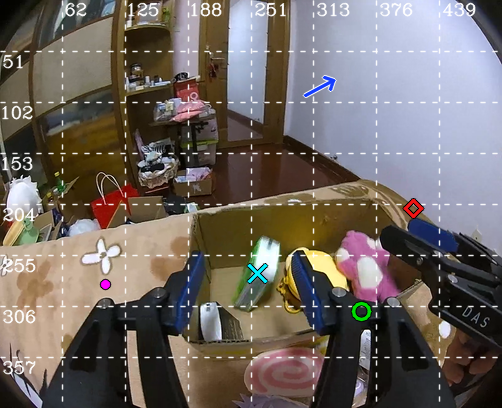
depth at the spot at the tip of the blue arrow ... 49.4 in
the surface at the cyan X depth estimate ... 7.3 in
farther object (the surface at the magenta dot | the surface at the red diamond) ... the surface at the red diamond
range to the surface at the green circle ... 2.5 in
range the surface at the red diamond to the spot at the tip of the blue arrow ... 53.1 in
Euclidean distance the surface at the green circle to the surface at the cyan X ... 5.1 in
